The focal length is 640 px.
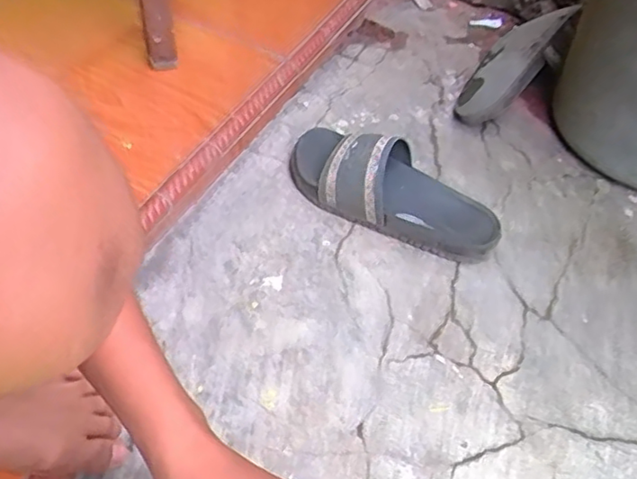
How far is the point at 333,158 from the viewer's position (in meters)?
0.766

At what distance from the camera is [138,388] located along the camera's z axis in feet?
1.166

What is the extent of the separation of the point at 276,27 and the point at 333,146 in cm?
59.6

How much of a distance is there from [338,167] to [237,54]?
1.227ft

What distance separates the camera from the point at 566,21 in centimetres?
85.1

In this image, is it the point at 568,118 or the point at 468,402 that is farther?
the point at 568,118

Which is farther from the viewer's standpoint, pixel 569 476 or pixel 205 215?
pixel 205 215

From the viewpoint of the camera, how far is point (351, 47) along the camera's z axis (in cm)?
99.4

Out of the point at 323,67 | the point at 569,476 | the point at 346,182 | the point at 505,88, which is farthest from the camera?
the point at 323,67

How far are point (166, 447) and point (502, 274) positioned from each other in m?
0.476

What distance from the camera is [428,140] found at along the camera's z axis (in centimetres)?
85.7

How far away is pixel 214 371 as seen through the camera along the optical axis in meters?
0.631

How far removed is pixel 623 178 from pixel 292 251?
0.422 m

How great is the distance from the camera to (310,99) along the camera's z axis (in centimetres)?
91.5

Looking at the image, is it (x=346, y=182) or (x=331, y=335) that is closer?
(x=331, y=335)

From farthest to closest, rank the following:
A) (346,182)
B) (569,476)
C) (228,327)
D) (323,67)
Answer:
(323,67), (346,182), (228,327), (569,476)

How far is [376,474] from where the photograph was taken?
0.572 metres

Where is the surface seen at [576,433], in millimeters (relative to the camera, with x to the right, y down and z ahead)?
(246, 185, 607)

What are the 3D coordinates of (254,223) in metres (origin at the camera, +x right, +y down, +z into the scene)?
(-0.076, -0.019, 0.752)

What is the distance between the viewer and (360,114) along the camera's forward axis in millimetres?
901

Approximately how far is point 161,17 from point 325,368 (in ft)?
1.635

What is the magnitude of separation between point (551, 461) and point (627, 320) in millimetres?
198

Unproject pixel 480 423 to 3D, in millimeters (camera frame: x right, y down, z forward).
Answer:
(155, 176, 609)
